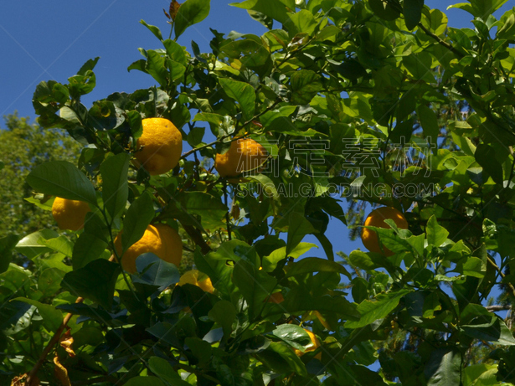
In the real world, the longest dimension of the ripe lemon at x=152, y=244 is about 9.1cm.
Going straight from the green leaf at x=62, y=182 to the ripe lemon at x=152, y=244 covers 23.0cm.
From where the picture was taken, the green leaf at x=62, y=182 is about 81.3cm away.
